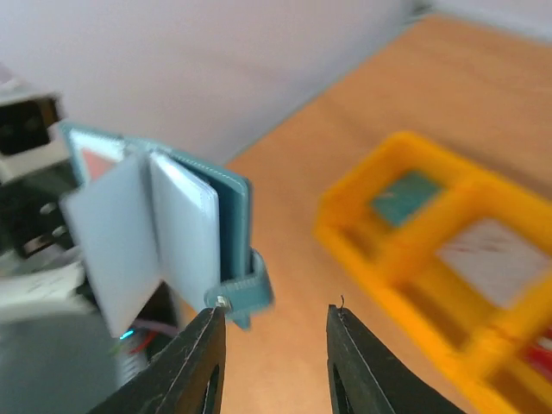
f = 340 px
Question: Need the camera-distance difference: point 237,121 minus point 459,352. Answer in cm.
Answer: 45.3

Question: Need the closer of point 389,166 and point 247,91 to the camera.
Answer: point 389,166

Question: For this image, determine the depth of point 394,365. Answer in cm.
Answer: 6.3

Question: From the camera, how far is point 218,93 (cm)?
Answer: 71.0

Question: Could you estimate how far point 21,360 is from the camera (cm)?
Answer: 68.1

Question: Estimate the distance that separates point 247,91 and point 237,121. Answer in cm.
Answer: 7.0

